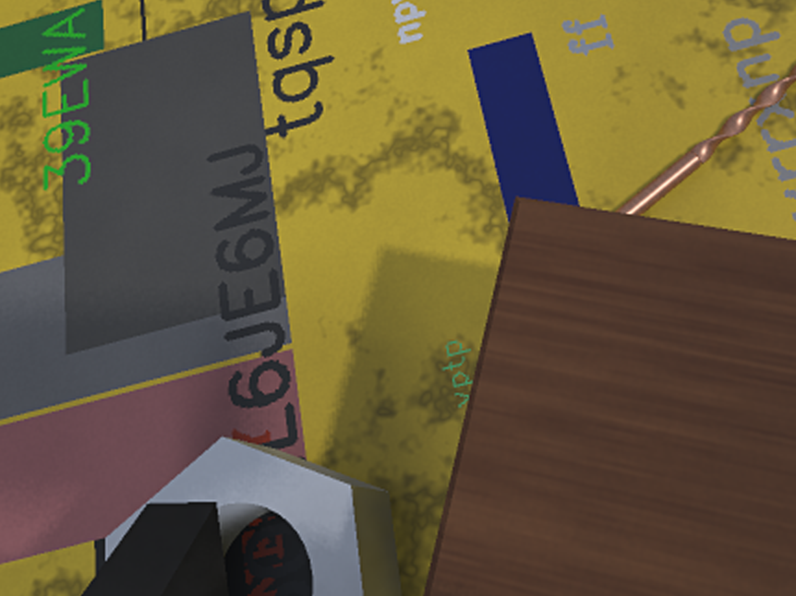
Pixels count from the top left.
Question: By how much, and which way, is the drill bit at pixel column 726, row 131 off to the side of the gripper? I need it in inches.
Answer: About 0.9 in right.

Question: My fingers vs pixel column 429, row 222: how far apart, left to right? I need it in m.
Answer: Maybe 0.031 m left.

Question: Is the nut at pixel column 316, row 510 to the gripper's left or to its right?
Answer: Left!

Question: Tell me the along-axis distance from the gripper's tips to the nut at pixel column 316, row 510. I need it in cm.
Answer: 2.2 cm forward.

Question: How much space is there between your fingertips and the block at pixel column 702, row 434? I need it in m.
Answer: Roughly 0.020 m.

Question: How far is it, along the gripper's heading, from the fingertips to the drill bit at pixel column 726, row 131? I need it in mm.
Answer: It's 66 mm.

